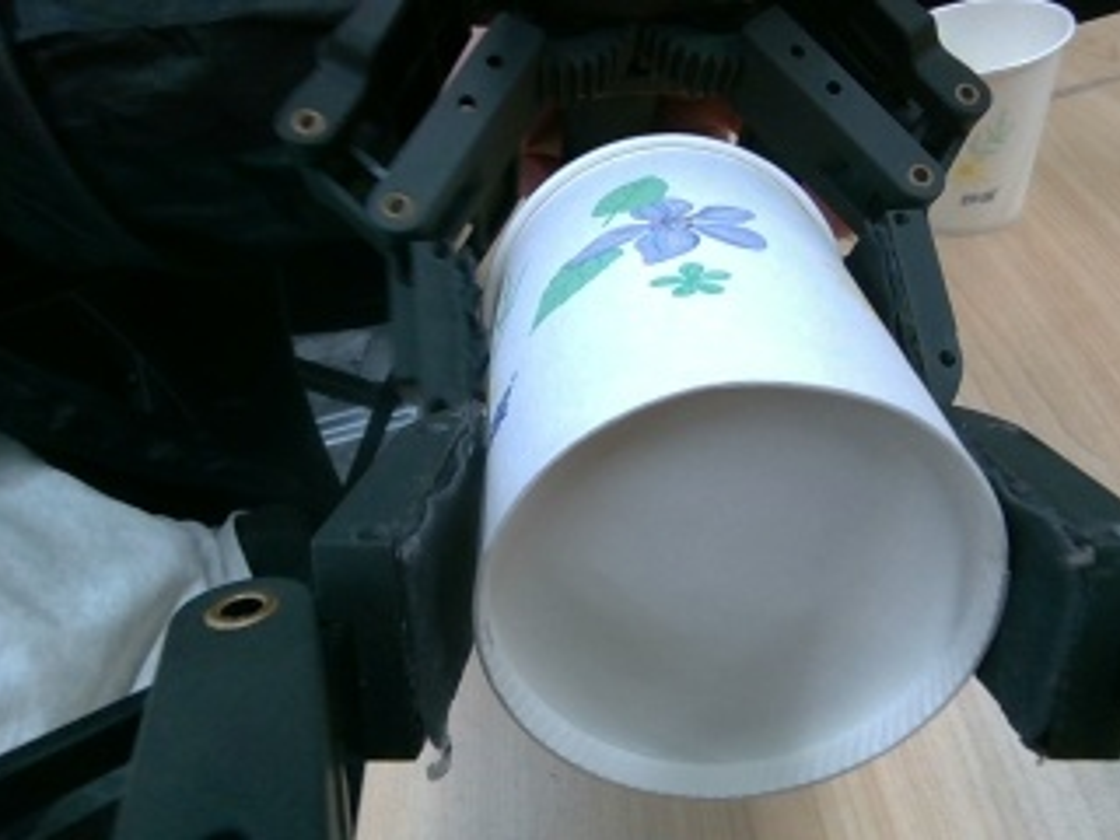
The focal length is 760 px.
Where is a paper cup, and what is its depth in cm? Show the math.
Position in the image: (740, 596)
Edge pixels: (490, 462), (977, 473)
Apparent size = √((977 - 490)² + (473 - 462)²) = 487 px
Real size ≈ 4.8 cm
Distance = focal length × real size / apparent size = 760 × 4.8 / 487 = 7.5 cm
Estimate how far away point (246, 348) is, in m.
0.423
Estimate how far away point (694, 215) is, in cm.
9.3
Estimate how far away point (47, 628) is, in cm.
25.0
